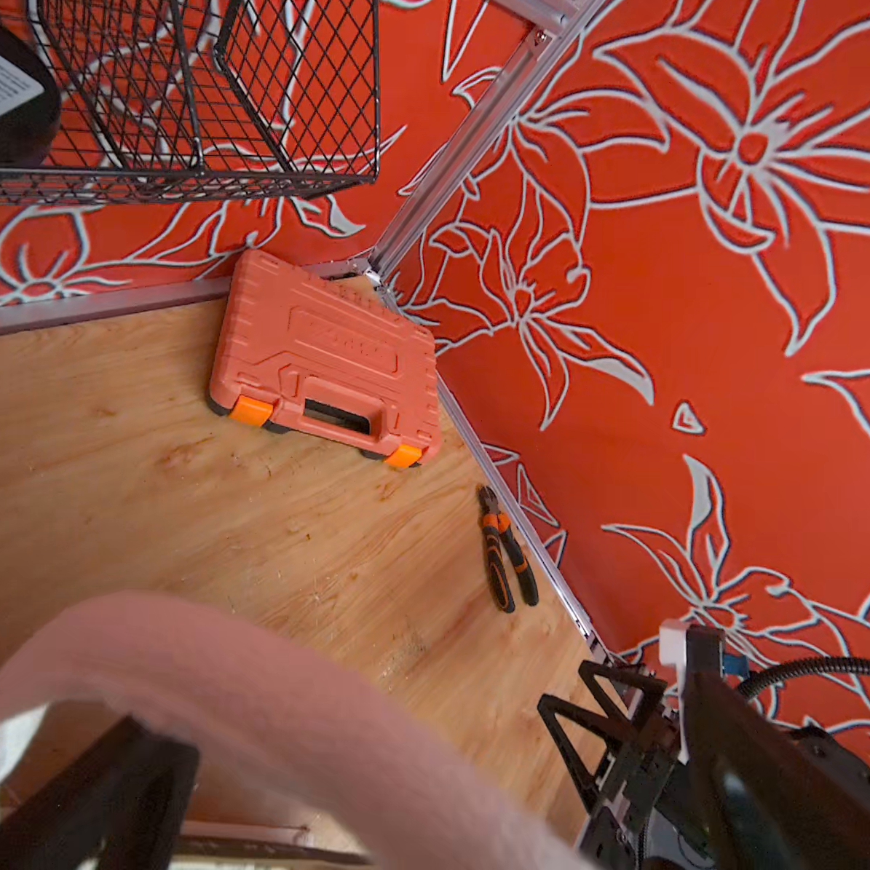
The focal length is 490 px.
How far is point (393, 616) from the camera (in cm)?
53.8
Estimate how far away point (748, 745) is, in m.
0.078
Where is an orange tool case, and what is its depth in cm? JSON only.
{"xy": [324, 368], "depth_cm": 55.3}
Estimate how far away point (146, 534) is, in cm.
42.5
